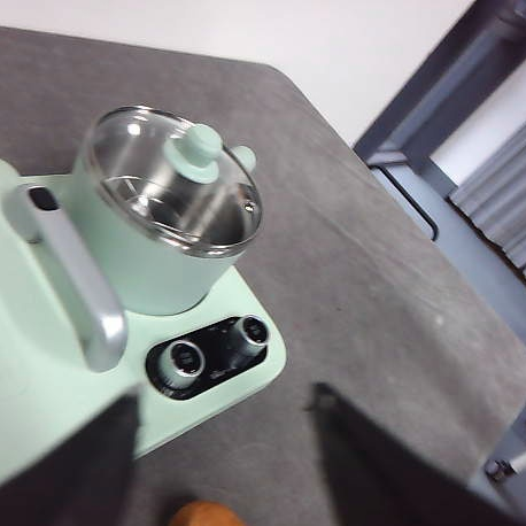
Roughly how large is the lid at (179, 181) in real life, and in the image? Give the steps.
Actual span ≈ 15.2 cm
Edge pixels: (87, 139), (260, 219)
Apparent span = sqrt((260 - 87)^2 + (219 - 139)^2) = 191 px
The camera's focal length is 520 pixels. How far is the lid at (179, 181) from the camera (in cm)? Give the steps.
Distance from the camera = focal length * actual span / apparent span = 520 * 15.2 / 191 = 41.4 cm
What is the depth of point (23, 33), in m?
0.69
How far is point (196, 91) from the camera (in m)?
0.85
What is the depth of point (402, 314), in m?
0.75
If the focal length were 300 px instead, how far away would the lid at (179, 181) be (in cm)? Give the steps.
Distance from the camera = focal length * actual span / apparent span = 300 * 15.2 / 191 = 23.9 cm
